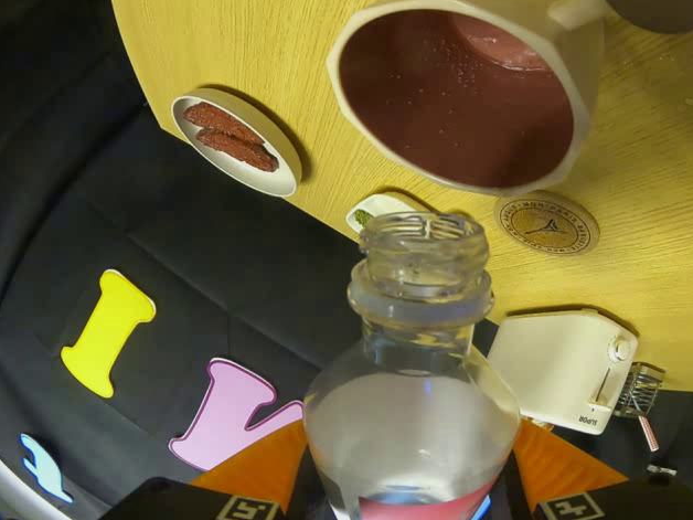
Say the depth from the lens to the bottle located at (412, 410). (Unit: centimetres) Roughly 8.0 centimetres.
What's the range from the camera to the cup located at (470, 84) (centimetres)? Roughly 14.5 centimetres.
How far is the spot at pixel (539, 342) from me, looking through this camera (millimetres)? Roughly 391 millimetres.
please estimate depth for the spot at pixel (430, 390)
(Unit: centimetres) Roughly 8.1 centimetres.
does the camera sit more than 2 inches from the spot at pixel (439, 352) Yes.
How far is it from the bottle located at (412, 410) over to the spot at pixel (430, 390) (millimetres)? Roughly 7 millimetres.
